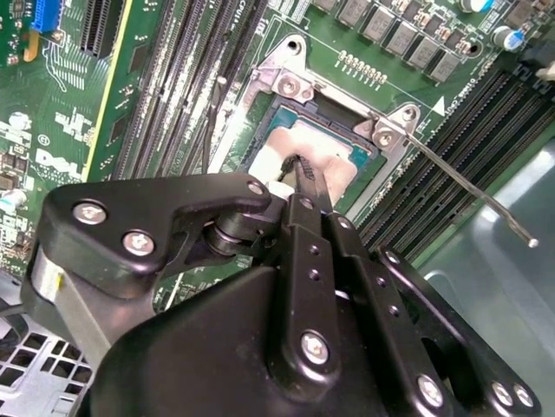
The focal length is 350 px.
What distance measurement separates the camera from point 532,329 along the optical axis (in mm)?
131

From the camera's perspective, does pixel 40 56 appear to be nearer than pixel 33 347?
Yes

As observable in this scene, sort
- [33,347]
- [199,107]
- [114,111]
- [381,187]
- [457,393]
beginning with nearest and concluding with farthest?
[457,393] < [114,111] < [199,107] < [381,187] < [33,347]

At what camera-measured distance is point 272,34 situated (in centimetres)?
13.1

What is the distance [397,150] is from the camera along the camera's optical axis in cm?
15.5

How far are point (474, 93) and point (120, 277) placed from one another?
0.489ft

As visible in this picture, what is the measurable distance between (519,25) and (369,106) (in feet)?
0.20

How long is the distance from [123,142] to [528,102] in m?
0.17

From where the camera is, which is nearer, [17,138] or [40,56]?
[40,56]

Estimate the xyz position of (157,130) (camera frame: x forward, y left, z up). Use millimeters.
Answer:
(151, 52, 33)

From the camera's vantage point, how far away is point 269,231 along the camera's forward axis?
0.12m

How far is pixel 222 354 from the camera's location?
63 millimetres

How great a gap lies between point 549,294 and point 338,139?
103 mm

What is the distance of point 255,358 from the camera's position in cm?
6.5

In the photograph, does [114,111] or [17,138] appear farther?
[17,138]

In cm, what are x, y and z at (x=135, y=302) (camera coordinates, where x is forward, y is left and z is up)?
(7.2, 3.0, -2.1)

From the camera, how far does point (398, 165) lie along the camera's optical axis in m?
0.16

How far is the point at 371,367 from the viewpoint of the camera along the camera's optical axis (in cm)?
7.7

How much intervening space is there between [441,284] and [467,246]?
2.4 centimetres

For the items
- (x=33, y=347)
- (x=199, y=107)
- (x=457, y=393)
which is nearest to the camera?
(x=457, y=393)

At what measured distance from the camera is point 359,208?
173 mm

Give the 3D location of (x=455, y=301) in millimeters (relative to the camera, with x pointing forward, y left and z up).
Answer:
(167, -88, -47)

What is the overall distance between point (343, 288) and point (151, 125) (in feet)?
0.35
